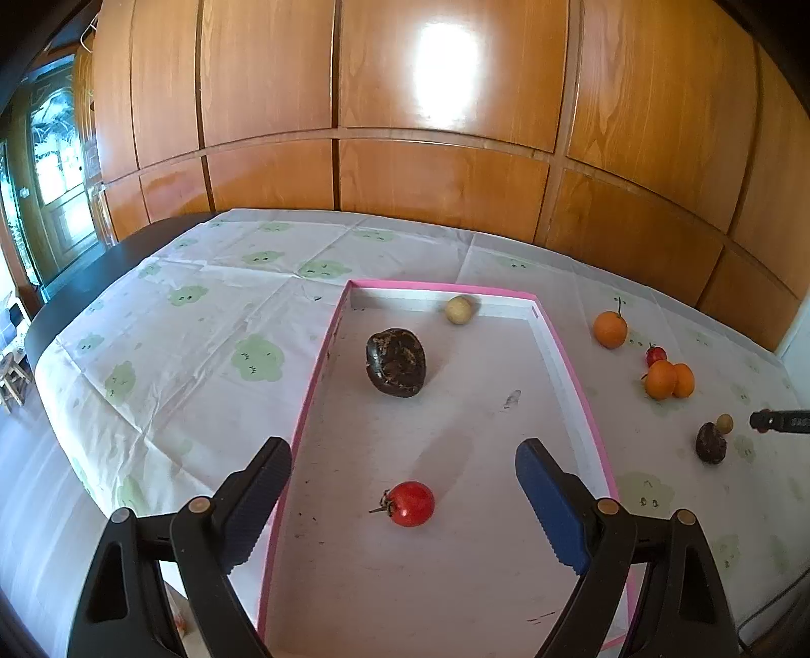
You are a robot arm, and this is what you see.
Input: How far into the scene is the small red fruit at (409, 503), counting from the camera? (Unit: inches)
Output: 5.7in
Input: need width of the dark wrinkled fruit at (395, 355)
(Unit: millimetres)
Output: 43mm
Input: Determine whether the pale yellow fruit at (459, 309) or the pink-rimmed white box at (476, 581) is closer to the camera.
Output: the pink-rimmed white box
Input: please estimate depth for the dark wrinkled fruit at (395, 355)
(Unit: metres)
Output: 0.208m
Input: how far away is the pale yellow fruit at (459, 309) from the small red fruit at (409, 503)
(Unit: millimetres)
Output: 179mm
